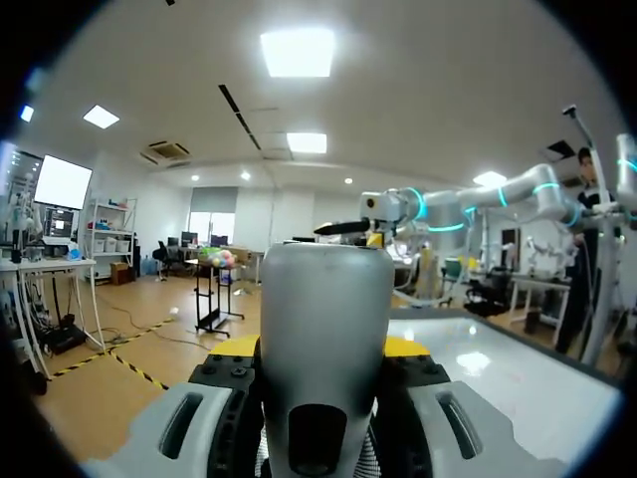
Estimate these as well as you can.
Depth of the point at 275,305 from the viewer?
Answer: approximately 0.07 m
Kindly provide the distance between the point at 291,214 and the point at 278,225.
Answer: approximately 0.39 m
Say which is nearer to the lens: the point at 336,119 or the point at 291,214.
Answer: the point at 336,119
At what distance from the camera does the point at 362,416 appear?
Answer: approximately 0.07 m
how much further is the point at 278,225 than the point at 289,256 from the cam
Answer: approximately 4.68 m
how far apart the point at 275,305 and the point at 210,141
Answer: approximately 3.80 m
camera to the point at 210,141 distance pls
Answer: approximately 2.86 m
